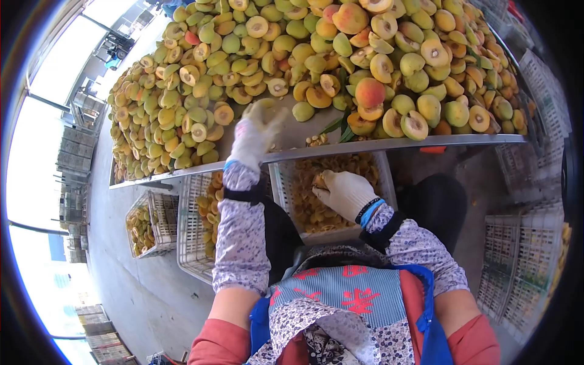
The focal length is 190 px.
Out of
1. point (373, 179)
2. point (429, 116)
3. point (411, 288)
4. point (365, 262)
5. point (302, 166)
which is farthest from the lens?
point (302, 166)

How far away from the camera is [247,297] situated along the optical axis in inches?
9.71

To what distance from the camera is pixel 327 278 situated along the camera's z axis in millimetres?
257

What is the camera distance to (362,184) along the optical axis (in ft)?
1.113

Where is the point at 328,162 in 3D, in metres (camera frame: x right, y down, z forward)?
(0.137, -0.064, 0.684)

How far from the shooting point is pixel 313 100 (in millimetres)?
422

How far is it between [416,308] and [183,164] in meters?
0.619

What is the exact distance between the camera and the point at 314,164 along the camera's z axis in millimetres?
729

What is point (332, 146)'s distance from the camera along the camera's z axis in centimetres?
37.8

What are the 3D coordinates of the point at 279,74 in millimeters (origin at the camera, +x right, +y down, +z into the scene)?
(-35, -304, 480)

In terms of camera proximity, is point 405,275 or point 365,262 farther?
point 365,262

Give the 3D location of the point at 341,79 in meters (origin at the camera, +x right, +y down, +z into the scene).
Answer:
(0.118, -0.232, 0.381)

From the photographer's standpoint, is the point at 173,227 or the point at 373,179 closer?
the point at 373,179

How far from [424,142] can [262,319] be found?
0.415 meters

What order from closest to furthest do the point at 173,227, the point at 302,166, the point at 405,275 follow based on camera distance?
the point at 405,275 < the point at 302,166 < the point at 173,227

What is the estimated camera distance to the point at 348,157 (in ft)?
2.265

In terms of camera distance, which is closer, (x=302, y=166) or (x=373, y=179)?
(x=373, y=179)

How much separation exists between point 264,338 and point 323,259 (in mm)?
234

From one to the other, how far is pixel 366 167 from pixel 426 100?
0.397 meters

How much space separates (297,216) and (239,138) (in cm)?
42.0

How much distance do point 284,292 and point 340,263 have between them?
0.167m

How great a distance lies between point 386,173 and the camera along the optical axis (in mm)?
487

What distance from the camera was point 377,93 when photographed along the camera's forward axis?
1.026ft
